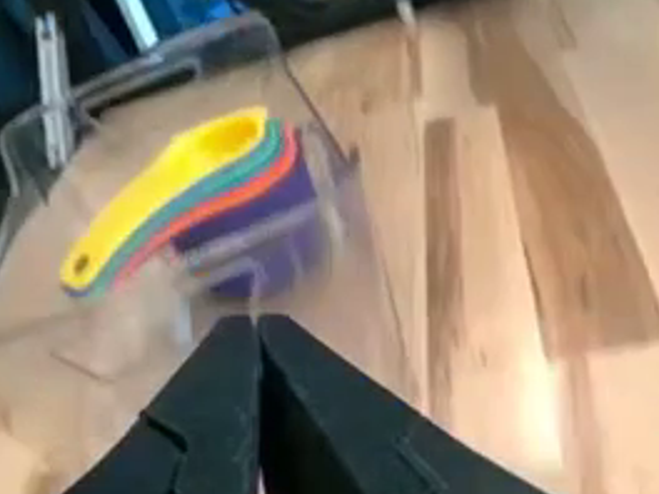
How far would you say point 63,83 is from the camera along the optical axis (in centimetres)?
74.7

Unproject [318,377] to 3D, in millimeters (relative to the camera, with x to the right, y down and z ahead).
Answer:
(-2, 13, 86)

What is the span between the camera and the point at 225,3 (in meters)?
0.779

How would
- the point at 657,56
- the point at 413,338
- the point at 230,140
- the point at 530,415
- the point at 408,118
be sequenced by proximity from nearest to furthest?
the point at 530,415 → the point at 413,338 → the point at 230,140 → the point at 657,56 → the point at 408,118

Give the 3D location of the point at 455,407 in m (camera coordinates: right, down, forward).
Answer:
(0.045, 0.060, 0.321)

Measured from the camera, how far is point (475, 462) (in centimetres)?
7.0

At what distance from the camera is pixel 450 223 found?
0.426 metres

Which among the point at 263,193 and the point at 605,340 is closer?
the point at 605,340

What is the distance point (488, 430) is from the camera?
30.7cm

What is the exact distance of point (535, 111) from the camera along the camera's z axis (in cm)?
49.7

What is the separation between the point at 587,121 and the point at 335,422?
0.424m

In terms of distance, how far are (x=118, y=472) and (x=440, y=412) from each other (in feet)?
0.883

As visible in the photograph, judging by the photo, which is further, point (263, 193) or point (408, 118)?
point (408, 118)

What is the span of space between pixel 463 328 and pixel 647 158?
0.137 meters

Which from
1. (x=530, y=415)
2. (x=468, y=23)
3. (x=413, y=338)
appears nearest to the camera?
(x=530, y=415)

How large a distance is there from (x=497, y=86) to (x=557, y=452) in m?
0.304

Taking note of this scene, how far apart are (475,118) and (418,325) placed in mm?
190

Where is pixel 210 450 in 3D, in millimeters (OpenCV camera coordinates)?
(-10, 17, 68)

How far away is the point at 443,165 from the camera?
1.566ft

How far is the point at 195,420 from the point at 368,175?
430mm

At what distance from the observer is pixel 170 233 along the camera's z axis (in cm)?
36.6

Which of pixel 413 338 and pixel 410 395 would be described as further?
pixel 413 338

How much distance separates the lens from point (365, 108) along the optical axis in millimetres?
580
